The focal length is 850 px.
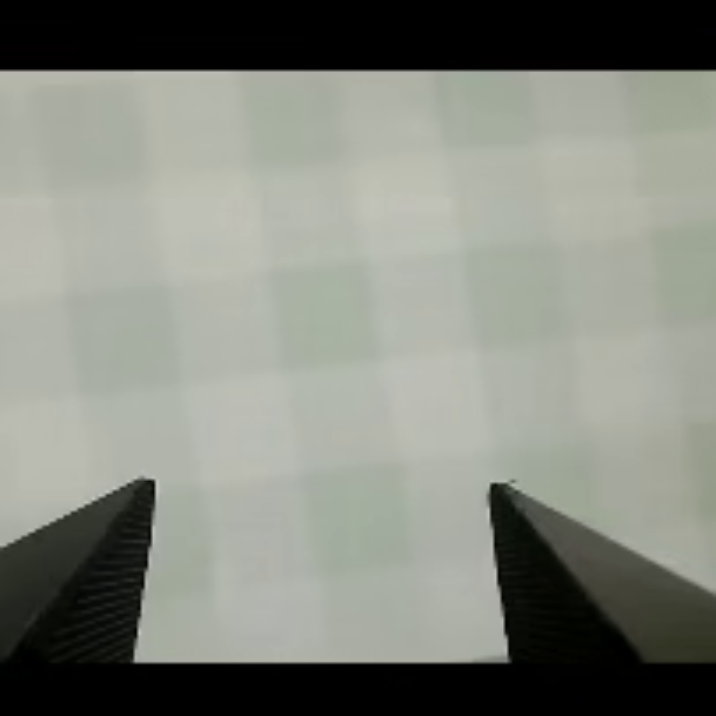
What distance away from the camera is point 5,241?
0.320 metres

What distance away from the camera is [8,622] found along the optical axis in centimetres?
7.7

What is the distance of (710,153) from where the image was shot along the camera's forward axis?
14.06 inches

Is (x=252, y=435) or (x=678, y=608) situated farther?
(x=252, y=435)

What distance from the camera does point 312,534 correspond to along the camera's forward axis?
32.8cm

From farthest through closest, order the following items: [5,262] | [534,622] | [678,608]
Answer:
[5,262]
[534,622]
[678,608]

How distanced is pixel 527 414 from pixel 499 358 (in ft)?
0.083

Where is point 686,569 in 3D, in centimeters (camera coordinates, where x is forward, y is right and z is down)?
(34.3, 13.2, 8.5)

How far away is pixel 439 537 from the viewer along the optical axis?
33.3 centimetres

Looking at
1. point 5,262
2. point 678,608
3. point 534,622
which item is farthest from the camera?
point 5,262

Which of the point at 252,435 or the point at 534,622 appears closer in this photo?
the point at 534,622

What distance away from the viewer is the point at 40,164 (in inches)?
12.75

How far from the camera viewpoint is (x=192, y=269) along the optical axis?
0.329 meters

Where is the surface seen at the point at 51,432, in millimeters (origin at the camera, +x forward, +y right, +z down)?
(318, -117, 28)

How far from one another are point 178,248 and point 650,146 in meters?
0.197

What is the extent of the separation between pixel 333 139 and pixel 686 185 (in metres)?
0.147

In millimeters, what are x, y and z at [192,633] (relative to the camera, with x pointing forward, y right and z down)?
(319, -63, 105)

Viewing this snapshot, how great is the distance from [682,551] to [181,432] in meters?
0.206

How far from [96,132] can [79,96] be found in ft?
0.050

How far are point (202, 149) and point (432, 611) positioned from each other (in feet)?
0.663

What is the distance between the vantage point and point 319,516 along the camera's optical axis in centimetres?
32.8

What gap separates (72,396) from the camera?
0.320m

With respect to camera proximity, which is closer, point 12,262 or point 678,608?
point 678,608
